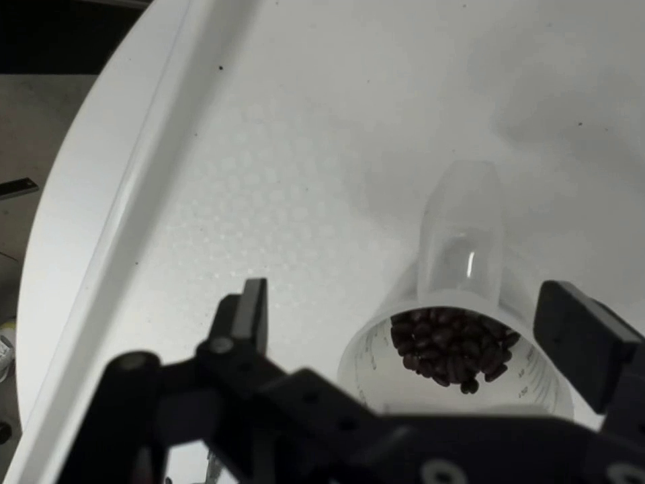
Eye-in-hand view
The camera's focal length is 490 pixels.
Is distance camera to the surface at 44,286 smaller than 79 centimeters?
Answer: yes
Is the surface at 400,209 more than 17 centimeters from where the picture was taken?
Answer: yes
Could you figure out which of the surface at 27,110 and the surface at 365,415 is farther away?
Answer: the surface at 27,110
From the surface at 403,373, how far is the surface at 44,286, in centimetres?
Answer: 26.7 centimeters
